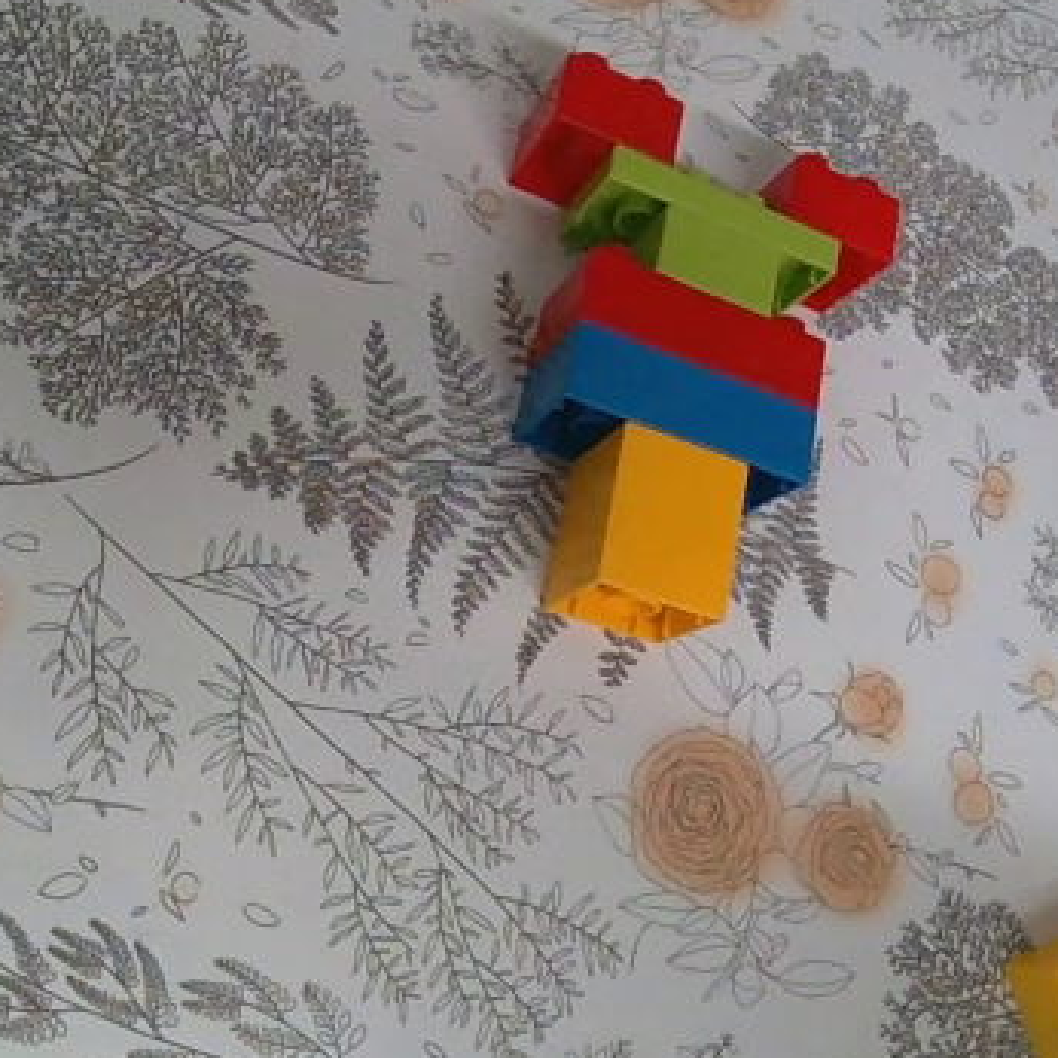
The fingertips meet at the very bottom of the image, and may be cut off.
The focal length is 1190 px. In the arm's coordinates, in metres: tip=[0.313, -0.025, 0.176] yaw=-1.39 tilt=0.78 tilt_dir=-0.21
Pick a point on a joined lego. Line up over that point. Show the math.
Joined lego: at (666, 361)
Going straight down, the gripper lands at: (218, 956)
Offset right in the picture ≈ 0.089 m
Offset up in the picture ≈ 0.128 m
Picture right, in the arm's axes = (cos(yaw), sin(yaw)) = (cos(-1.39), sin(-1.39)) = (0.180, -0.984)
Picture up, in the arm's axes = (-sin(yaw), cos(yaw)) = (0.984, 0.180)
Move = offset right × picture right + offset up × picture up = 0.089 × (0.180, -0.984) + 0.128 × (0.984, 0.180) = (0.142, -0.065) m
Goal = tip + move = (0.313, -0.025) + (0.142, -0.065) = (0.455, -0.090) m
Length of the move = √(0.142² + (-0.065)²) = 0.156 m
Lined up before the move (within 0.02 m)? 0.156 ≥ 0.02, so no
